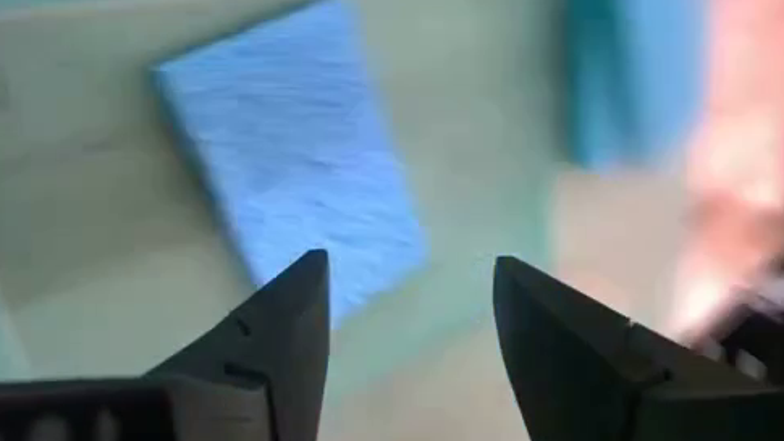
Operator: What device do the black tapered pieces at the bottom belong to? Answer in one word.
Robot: Gripper
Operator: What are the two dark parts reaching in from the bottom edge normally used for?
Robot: They are used to grasp and hold objects.
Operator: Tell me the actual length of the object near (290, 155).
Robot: 0.099 m.
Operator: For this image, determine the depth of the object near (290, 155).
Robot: 0.160 m.
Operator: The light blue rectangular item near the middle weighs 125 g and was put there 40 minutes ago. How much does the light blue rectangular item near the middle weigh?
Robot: It weighs 125 g.
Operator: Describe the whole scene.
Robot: A blurry close-up shows a light blue, roughly rectangular item lying on a pale greenish surface, with two black gripper fingers in the foreground. Another blue item is at the upper right, beside an out-of-focus pinkish-red area. The lower right is a hazy beige.
